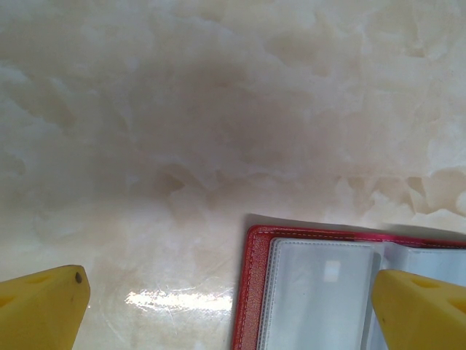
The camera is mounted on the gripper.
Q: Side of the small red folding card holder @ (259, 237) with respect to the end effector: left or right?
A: right
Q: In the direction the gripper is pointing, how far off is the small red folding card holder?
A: roughly 46 millimetres
